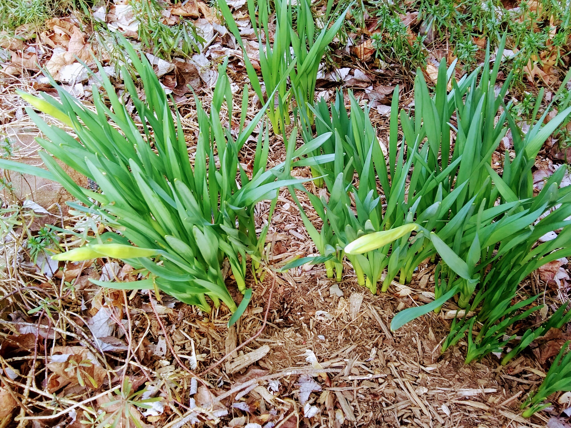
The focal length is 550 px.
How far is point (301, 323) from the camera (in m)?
0.63
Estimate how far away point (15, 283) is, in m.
0.65
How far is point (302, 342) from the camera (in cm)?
60.8
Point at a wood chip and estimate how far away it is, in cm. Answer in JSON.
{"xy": [247, 359], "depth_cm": 59.6}
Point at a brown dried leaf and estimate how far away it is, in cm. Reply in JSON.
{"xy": [71, 369], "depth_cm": 56.8}
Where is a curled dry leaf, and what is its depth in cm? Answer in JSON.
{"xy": [186, 78], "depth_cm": 93.1}
